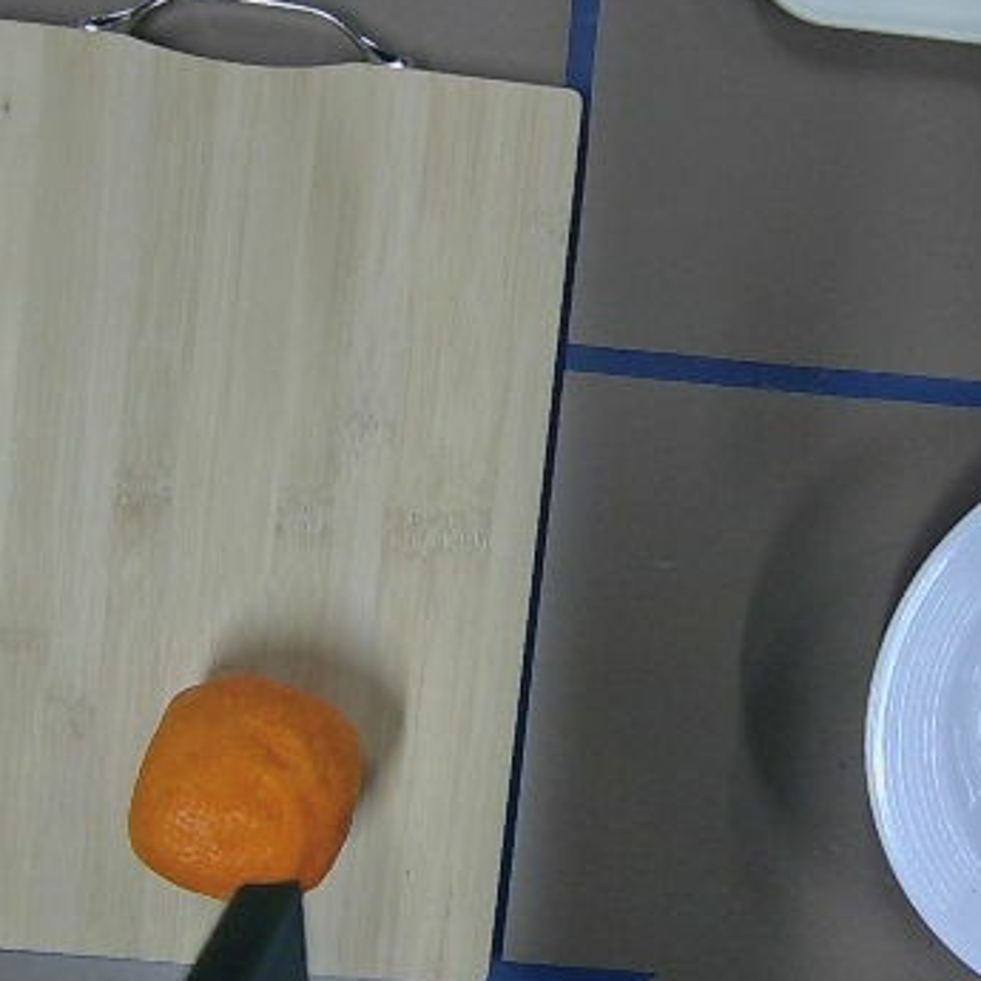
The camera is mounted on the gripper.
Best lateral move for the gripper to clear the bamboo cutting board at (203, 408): right.
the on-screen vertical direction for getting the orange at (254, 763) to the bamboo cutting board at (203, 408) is up
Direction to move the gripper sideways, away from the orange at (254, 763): right.
